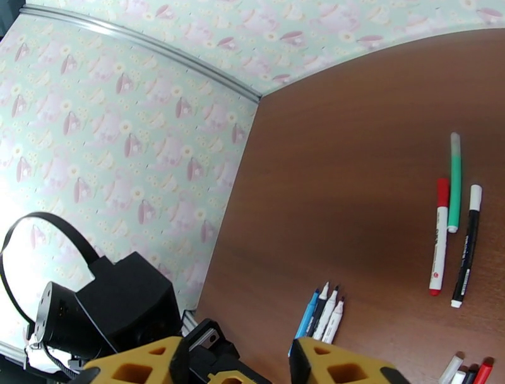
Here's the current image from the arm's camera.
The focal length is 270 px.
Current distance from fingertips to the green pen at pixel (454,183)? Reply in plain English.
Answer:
Measured from the fingertips, the green pen at pixel (454,183) is 31.2 cm away.
